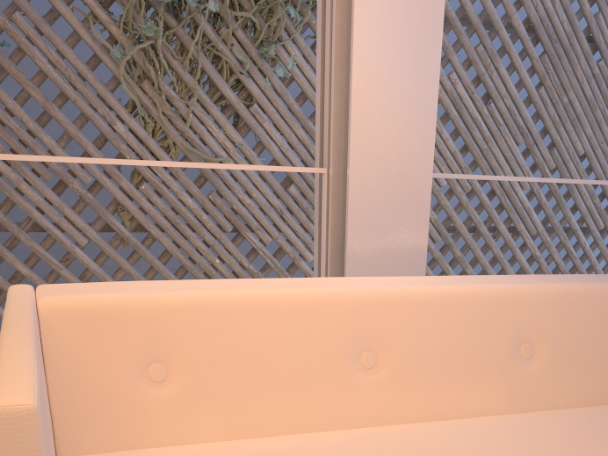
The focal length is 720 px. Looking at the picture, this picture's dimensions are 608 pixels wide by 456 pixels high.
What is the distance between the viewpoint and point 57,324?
2.46 ft

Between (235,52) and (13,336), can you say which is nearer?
(13,336)

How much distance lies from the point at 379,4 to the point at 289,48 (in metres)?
1.68

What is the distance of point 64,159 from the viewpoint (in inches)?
47.4

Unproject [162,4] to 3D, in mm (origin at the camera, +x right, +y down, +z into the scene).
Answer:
(-428, -636, 2662)

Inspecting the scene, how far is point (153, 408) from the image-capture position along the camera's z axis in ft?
2.47

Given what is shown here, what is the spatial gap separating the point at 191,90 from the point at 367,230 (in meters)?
1.63

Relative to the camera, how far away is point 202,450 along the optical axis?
0.71 metres

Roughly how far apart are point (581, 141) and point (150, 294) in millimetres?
3097

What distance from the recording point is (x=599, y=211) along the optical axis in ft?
11.8

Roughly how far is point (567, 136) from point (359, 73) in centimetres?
248

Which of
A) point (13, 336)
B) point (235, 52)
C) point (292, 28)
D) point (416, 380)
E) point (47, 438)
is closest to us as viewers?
point (47, 438)

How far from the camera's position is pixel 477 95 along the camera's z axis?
3.25 metres

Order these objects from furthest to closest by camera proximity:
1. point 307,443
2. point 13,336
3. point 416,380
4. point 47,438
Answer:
point 416,380 > point 307,443 > point 13,336 > point 47,438

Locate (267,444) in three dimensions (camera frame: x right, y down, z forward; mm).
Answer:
(-40, 213, 729)

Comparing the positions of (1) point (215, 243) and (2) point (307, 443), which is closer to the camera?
(2) point (307, 443)

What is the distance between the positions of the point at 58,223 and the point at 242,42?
2.85 ft

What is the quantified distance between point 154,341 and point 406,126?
65 cm

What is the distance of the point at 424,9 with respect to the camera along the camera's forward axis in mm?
1271

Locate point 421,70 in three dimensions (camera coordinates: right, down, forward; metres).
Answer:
(0.18, -0.23, 1.28)

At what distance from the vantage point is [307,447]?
71 cm

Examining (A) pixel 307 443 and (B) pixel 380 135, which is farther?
(B) pixel 380 135

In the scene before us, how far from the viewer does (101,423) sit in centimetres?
73
